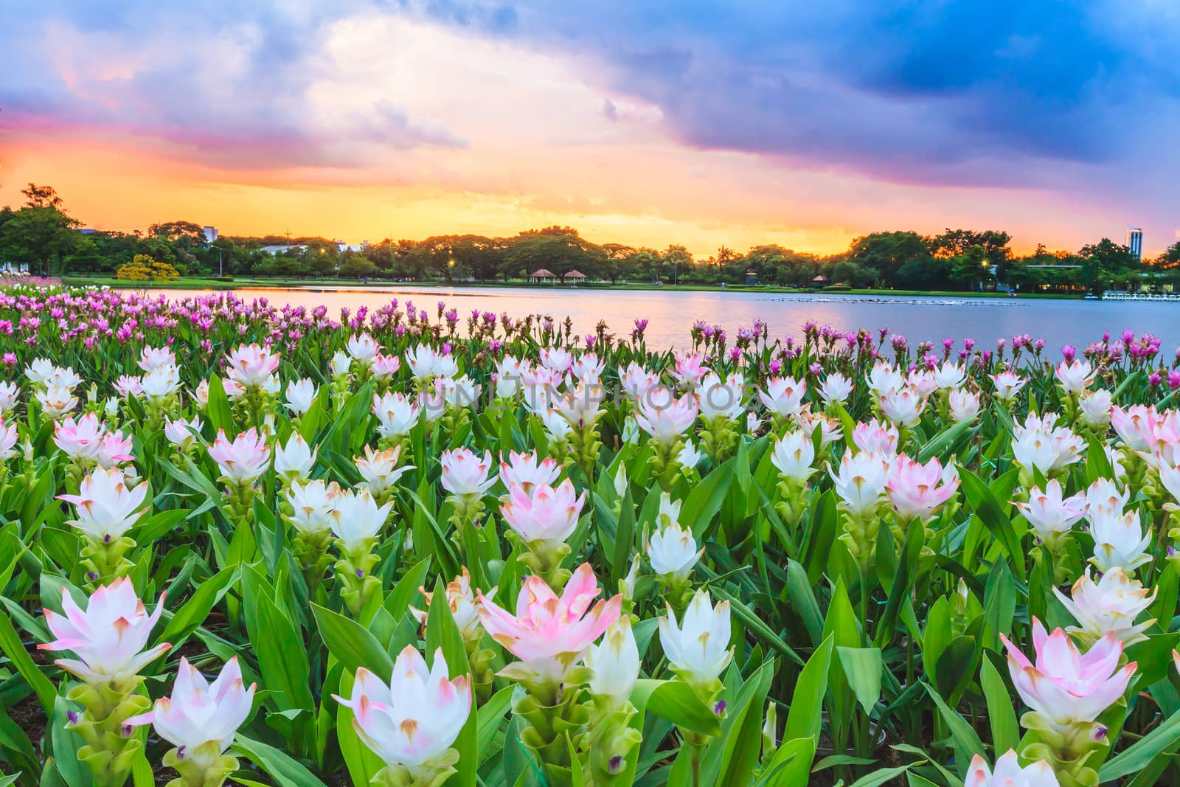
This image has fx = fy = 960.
<question>For my lab report, what is the width of the white flower @ (x=698, y=639)?
Options: 5 cm | 9 cm</question>
<answer>5 cm</answer>
<question>In the real world, how wide is the pink flower @ (x=552, y=622)?
Options: 4 cm | 8 cm</question>
<answer>8 cm</answer>
<question>depth of the pink flower @ (x=552, y=622)
Options: 26 cm | 6 cm | 57 cm | 12 cm</question>
<answer>57 cm</answer>
